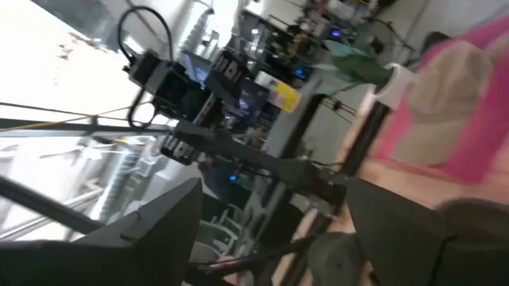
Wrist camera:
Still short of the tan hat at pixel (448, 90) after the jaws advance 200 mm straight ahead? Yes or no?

Yes

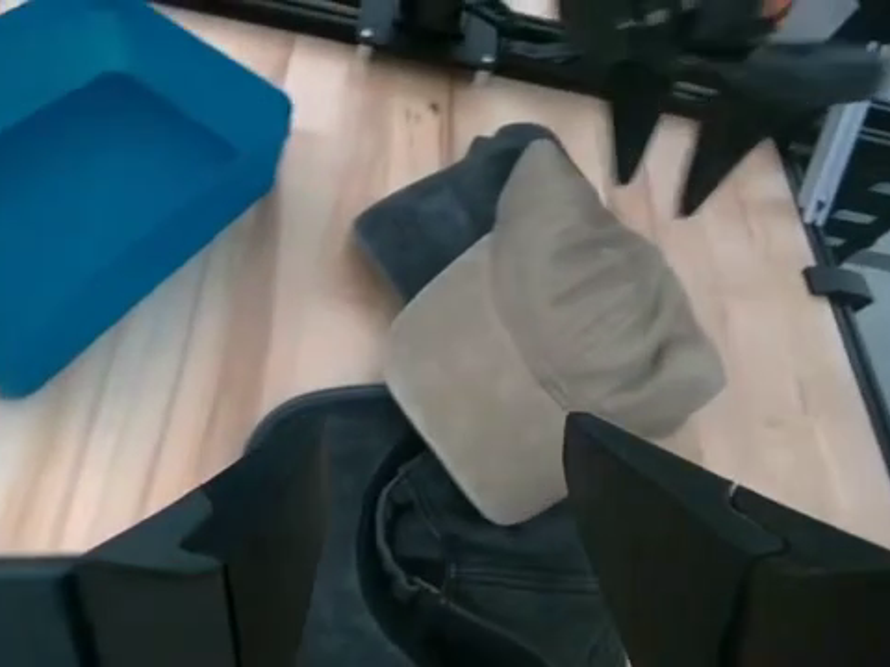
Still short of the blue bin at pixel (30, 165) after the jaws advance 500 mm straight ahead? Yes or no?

No

